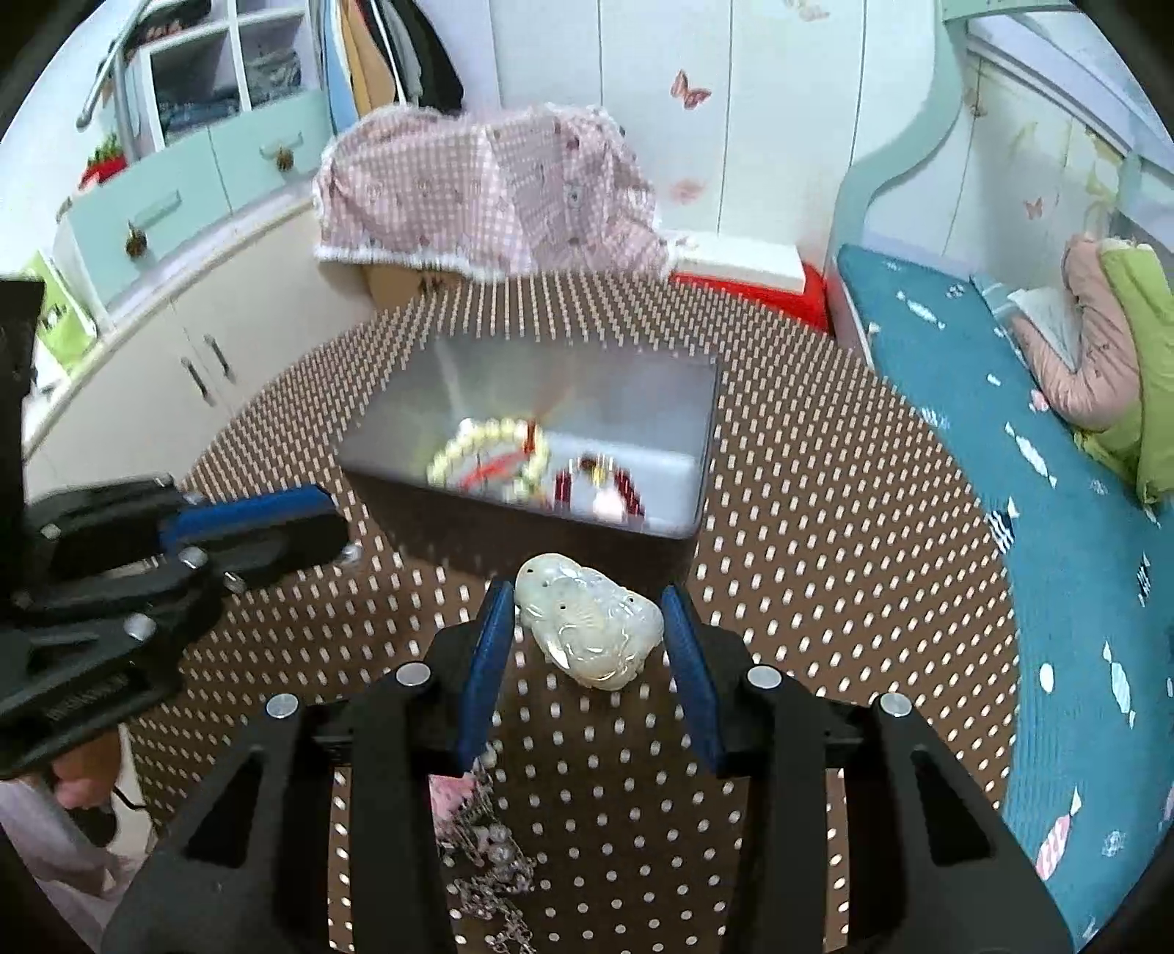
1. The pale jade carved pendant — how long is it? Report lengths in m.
around 0.040m
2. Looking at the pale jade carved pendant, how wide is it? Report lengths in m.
Maybe 0.027m.
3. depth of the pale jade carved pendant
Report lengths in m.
Estimated at 0.110m.
